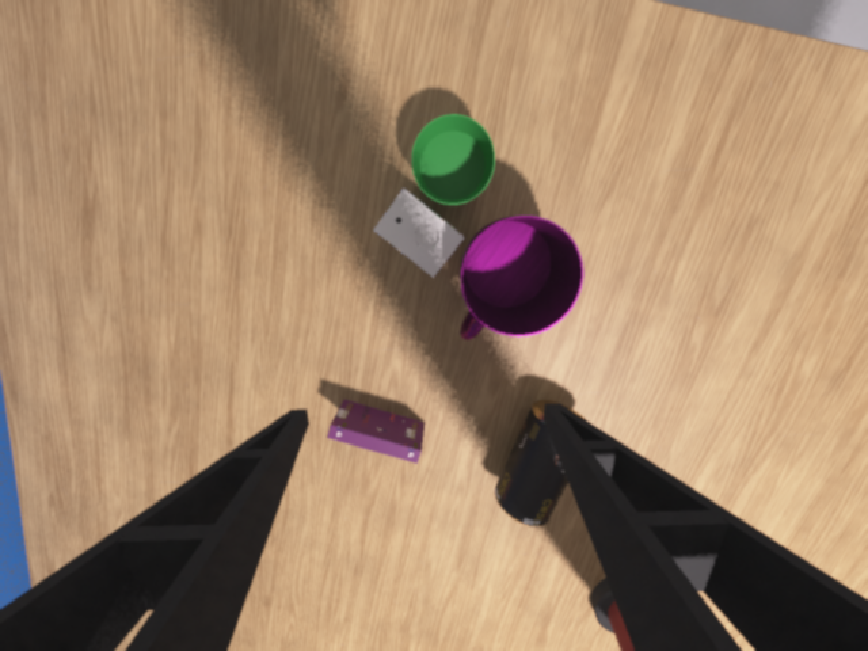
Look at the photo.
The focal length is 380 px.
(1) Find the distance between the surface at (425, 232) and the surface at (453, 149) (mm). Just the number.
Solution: 83
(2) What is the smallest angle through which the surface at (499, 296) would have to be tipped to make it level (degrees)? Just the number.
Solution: 0
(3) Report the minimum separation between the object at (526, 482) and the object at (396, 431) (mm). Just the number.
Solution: 98
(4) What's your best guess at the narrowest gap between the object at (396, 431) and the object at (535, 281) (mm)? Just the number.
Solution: 127
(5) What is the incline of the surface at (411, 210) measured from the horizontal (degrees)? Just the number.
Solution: 0
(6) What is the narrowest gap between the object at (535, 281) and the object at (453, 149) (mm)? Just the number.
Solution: 25
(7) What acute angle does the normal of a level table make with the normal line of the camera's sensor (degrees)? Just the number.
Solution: 17
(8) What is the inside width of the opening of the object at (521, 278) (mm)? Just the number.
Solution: 96
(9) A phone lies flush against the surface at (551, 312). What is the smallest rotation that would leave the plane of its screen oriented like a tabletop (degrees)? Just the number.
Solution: 88
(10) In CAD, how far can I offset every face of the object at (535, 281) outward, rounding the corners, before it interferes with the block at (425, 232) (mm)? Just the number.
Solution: 6
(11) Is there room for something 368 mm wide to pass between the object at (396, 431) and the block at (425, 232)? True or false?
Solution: False.
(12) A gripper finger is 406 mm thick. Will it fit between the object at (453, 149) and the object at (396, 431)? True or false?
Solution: False.
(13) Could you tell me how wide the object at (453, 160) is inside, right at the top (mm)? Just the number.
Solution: 68
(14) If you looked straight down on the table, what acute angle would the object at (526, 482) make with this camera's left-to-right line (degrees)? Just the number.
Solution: 72
